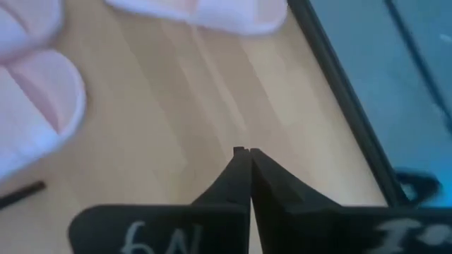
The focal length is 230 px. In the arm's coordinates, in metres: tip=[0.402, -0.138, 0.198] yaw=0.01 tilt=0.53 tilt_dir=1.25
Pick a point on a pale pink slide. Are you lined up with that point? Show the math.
Pale pink slide: pixel (244, 17)
Going straight down, the gripper lands at: (204, 159)
Gap right in the image ≈ 0.044 m
Gap up in the image ≈ 0.188 m
Image right, in the arm's axes = (cos(yaw), sin(yaw)) = (cos(0.01), sin(0.01)) = (1.000, 0.010)
Image up, in the arm's axes = (-sin(yaw), cos(yaw)) = (-0.010, 1.000)
Move = gap right × image right + gap up × image up = 0.044 × (1.000, 0.010) + 0.188 × (-0.010, 1.000) = (0.042, 0.188) m
Goal = tip + move = (0.402, -0.138) + (0.042, 0.188) = (0.444, 0.050) m
Length of the move = √(0.042² + 0.188²) = 0.193 m
Lined up (within 0.02 m)? 0.193 ≥ 0.02, so no
